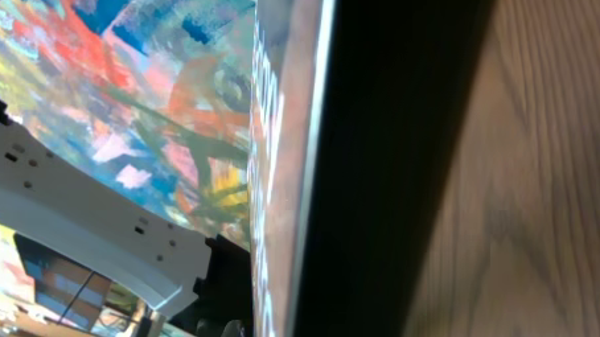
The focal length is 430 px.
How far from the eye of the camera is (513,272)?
0.958 ft

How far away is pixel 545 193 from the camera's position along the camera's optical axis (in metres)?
0.299

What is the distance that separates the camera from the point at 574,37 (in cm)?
33.8

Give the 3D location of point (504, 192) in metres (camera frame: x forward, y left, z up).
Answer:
(0.330, -0.148, -0.018)

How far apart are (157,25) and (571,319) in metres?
0.865

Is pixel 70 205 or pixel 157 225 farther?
pixel 157 225

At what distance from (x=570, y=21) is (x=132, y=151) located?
1.133 m

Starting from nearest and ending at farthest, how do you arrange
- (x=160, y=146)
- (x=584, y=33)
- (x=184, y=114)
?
1. (x=584, y=33)
2. (x=184, y=114)
3. (x=160, y=146)

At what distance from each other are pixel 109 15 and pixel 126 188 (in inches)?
26.89

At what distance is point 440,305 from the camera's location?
335mm

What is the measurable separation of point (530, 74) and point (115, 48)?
0.861 m

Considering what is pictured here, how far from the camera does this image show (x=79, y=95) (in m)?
1.089

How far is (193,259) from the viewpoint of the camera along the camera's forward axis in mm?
342

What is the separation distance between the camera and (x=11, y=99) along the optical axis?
1156mm

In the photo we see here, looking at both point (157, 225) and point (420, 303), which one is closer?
point (157, 225)

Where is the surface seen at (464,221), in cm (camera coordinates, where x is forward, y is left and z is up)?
(35.4, -12.9, -4.3)

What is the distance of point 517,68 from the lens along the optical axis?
0.378 m

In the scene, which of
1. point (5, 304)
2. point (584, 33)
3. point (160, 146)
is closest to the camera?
point (584, 33)

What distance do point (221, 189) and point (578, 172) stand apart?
43.53 inches

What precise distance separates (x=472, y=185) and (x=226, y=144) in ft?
2.789

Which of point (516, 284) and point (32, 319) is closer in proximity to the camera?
point (516, 284)

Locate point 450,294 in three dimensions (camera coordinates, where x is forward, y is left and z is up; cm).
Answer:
(33.2, -11.2, -9.5)

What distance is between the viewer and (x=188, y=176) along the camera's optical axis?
1.284 meters
